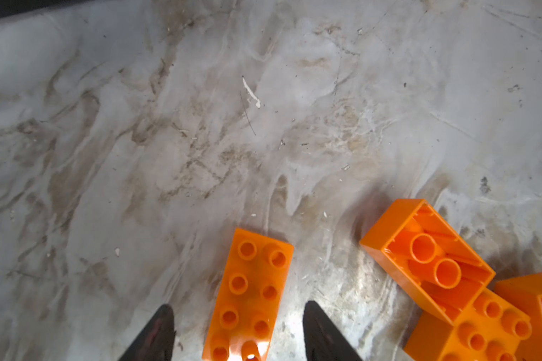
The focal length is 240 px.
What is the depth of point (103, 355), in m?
0.125
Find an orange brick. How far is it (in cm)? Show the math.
Location: (259, 258)
Edges: (218, 294), (278, 310)
Span in the image = sqrt((278 - 218)^2 + (310 - 294)^2) = 62 px
Actual span: about 3.0 cm
Depth = focal length * actual span / span in the image = 240 * 3.0 / 62 = 11.6 cm
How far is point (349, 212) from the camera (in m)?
0.134
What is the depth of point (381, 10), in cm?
14.1
